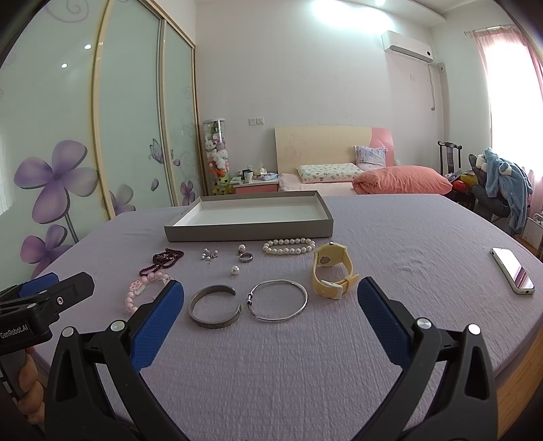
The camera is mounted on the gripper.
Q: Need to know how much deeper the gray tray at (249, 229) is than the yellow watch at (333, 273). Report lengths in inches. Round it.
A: 4 inches
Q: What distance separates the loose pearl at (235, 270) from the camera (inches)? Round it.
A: 11 inches
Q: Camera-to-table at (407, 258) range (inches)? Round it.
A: 11 inches
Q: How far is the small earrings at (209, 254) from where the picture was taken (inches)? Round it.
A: 13 inches
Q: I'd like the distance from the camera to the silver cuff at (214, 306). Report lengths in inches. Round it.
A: 9 inches
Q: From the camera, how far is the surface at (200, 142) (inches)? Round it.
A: 89 inches
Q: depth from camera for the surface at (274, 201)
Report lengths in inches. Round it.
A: 22 inches
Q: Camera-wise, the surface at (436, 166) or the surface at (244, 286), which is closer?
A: the surface at (244, 286)
